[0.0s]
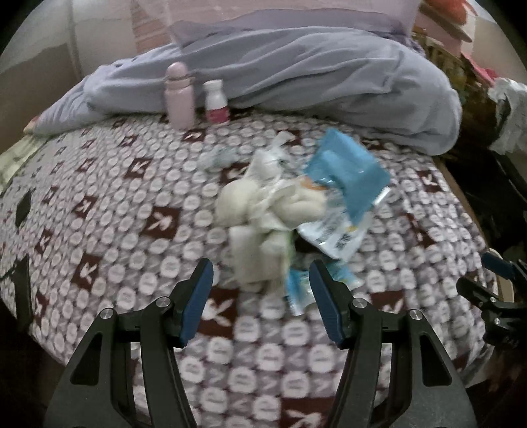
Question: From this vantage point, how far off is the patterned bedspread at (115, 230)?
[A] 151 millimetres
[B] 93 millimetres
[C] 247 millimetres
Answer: C

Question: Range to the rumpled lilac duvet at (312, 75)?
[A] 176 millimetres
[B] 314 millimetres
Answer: B

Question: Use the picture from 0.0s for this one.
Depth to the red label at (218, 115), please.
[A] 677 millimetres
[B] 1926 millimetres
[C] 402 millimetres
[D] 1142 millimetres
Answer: C

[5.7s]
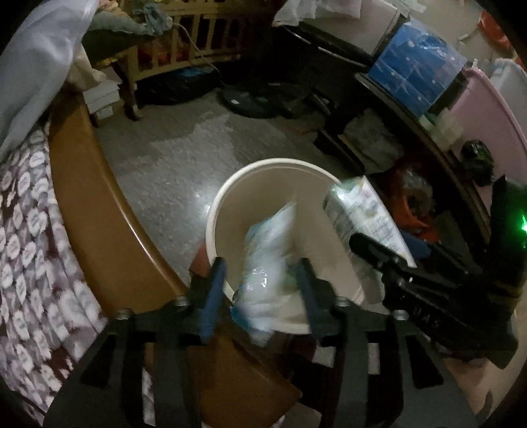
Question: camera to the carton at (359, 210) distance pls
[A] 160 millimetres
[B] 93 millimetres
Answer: A

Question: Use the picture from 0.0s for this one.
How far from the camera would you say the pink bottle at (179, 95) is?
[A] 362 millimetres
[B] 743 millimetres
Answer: A

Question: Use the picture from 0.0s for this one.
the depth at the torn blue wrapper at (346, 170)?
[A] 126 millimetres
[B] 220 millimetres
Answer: B

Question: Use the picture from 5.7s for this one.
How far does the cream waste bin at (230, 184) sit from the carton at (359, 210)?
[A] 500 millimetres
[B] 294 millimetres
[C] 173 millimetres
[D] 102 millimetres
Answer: C

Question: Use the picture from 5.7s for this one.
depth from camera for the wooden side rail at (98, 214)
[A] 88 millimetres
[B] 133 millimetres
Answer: B

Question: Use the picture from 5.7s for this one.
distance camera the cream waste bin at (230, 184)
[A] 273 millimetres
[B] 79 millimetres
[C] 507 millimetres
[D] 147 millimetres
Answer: A

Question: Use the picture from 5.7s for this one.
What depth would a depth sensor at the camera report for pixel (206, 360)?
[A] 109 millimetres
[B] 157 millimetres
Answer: A

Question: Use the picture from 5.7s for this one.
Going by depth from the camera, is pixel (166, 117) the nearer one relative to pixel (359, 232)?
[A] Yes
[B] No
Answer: B

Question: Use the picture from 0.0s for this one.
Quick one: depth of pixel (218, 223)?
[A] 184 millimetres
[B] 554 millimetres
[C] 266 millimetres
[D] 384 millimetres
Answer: C

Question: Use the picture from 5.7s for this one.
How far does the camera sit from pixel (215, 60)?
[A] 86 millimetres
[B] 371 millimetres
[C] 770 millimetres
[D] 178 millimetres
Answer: C

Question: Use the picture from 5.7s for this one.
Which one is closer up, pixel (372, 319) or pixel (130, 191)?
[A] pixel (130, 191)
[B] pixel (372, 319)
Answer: B

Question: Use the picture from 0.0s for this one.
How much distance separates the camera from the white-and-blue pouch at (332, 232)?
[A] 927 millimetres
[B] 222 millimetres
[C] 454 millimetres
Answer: B

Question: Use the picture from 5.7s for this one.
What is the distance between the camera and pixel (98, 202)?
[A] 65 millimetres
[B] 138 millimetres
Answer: B

